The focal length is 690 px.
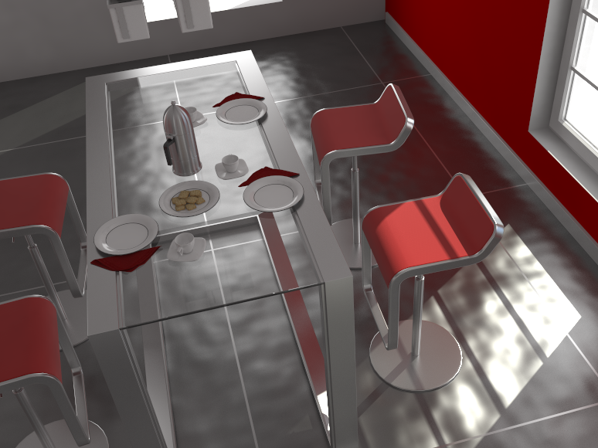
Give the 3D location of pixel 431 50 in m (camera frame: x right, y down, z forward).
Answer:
(0.99, -1.30, 5.13)

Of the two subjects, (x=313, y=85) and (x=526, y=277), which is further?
(x=313, y=85)

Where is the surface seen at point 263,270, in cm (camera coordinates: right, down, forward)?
(-11, 15, 214)

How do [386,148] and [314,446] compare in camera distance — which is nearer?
[314,446]

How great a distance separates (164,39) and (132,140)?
10.3 feet

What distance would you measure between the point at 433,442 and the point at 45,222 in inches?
72.2

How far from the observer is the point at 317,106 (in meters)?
4.93

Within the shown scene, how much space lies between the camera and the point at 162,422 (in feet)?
9.47

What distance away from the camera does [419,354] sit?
3089 millimetres

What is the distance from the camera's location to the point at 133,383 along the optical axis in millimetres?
2153

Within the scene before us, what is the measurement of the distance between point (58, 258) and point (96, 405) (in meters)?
0.67

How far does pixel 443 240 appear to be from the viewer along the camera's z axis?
8.48 feet

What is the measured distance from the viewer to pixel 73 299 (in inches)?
139

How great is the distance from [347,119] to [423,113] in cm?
159

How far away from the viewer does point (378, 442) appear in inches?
109

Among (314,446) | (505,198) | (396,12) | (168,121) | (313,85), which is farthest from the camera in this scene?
(396,12)

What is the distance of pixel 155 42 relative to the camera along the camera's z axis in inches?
224

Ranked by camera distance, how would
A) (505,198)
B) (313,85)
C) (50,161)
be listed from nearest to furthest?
(505,198) < (50,161) < (313,85)

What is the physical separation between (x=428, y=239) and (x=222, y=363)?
3.83ft

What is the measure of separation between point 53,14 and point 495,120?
3.44 metres

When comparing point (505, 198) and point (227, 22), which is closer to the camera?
point (505, 198)

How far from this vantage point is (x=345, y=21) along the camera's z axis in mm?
5963

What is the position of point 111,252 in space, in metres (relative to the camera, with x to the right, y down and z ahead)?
(-0.61, 0.09, 2.25)
